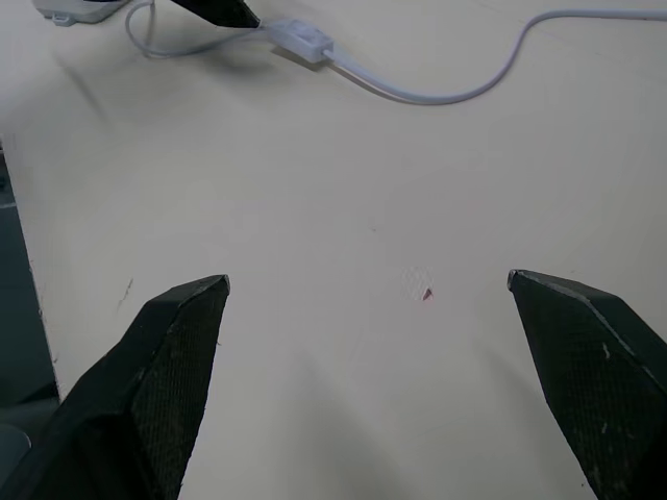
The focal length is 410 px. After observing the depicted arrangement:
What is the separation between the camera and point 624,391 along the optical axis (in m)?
0.063

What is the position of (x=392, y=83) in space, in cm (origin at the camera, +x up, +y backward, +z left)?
(12.1, -29.7, -4.7)

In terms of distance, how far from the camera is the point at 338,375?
6.69 inches

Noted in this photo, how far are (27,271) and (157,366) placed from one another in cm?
22.8

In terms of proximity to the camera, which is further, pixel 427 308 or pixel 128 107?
pixel 128 107

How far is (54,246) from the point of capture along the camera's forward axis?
24.2cm

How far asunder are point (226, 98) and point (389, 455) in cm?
26.8

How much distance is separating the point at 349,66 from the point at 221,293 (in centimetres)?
26.5

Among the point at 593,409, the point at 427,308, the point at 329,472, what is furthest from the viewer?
the point at 427,308

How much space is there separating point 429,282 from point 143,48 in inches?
13.11

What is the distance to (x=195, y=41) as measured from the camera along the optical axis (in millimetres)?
362

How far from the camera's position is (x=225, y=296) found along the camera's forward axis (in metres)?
0.103

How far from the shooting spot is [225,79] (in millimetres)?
322

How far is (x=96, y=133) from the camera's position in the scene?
0.303 metres

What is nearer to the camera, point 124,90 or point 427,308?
point 427,308

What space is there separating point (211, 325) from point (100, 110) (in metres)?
0.303

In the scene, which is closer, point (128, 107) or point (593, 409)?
point (593, 409)

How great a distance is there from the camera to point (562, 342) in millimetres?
80

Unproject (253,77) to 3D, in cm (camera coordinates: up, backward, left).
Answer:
(13.5, -32.0, 5.8)

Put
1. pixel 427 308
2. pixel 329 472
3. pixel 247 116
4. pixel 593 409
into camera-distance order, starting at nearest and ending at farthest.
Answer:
pixel 593 409, pixel 329 472, pixel 427 308, pixel 247 116

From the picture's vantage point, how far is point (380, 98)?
0.289 m

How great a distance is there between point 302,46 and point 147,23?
0.191 meters

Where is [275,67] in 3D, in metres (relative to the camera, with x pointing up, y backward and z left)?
(0.145, -0.325, 0.042)
